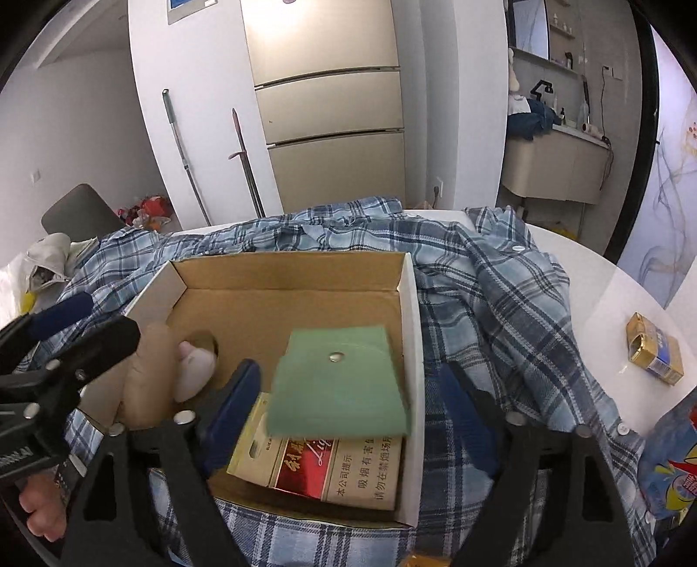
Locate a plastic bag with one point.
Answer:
[43,261]

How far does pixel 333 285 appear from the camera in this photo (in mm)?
231

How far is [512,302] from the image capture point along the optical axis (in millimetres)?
158

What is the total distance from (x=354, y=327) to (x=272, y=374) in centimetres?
7.2

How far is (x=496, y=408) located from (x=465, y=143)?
118.8 cm

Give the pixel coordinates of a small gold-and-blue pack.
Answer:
[653,349]

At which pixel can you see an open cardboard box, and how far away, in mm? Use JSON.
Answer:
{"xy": [411, 314], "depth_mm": 162}

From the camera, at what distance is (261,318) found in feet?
0.720

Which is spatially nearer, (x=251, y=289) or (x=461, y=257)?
(x=461, y=257)

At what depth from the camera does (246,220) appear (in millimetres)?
1640

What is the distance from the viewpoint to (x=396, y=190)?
40.54 inches

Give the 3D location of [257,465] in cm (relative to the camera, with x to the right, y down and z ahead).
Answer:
(-4.7, 9.0, 11.2)

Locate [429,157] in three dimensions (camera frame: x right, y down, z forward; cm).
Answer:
(47.0, -76.4, 134.5)

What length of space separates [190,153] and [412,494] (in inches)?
71.40

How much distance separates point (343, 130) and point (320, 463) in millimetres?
1008

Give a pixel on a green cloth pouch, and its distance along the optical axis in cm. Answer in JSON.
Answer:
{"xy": [340, 384], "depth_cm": 13.9}

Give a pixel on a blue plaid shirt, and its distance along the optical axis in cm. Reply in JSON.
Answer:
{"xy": [501, 296], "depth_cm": 16.5}

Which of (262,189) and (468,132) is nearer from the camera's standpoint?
(468,132)

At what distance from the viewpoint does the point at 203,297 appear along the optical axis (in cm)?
24.6

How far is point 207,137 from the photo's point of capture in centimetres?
123.1

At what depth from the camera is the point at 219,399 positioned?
7.9 cm

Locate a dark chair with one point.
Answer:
(78,213)

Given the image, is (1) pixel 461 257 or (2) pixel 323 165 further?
(2) pixel 323 165
